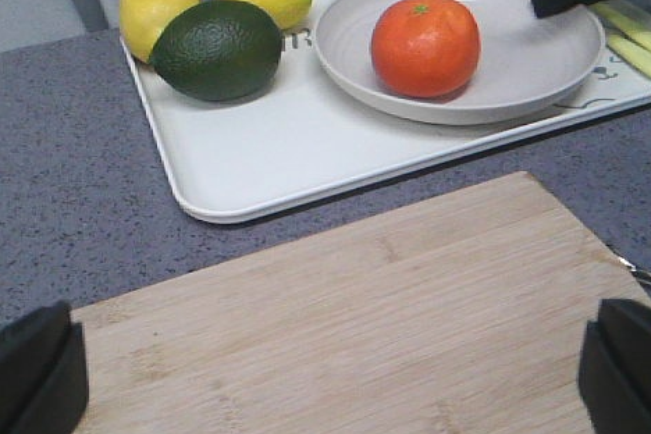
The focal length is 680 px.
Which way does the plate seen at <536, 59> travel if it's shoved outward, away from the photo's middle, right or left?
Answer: right
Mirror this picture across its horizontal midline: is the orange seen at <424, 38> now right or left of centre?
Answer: right
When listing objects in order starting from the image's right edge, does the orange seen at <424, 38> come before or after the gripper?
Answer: before
